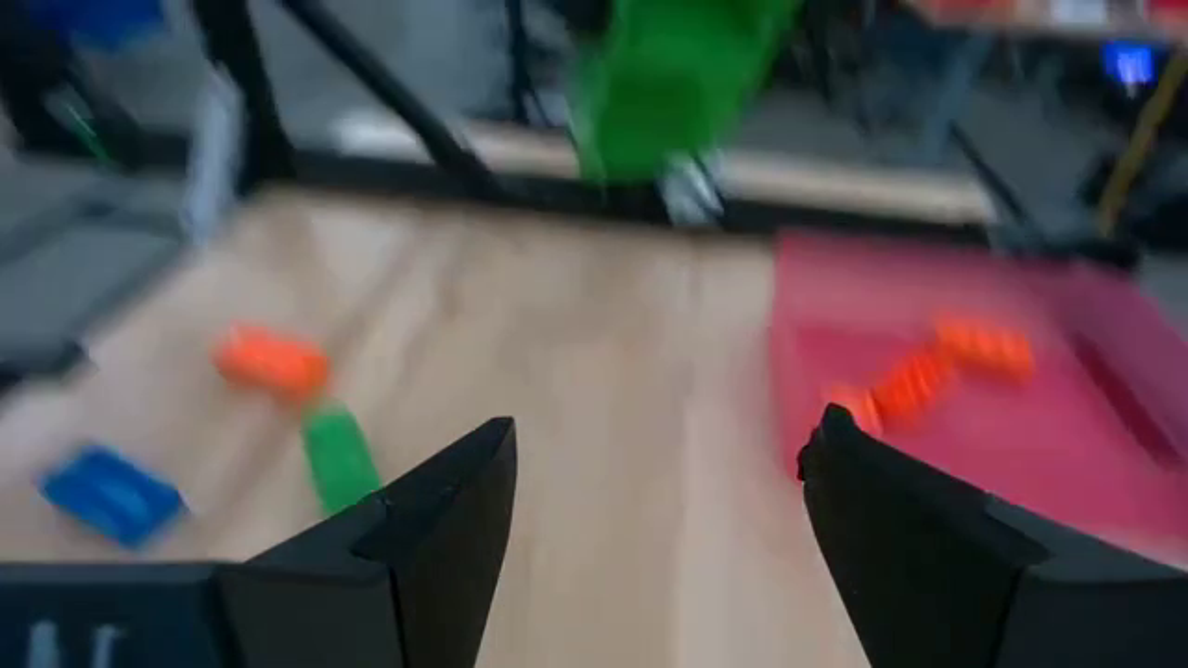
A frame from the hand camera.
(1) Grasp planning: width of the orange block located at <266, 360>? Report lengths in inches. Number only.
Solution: 1.4
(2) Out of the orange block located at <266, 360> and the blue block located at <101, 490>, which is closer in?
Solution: blue block
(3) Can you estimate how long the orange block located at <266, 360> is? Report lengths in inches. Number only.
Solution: 2.8
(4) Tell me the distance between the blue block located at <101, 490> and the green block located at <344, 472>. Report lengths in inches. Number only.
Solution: 4.8
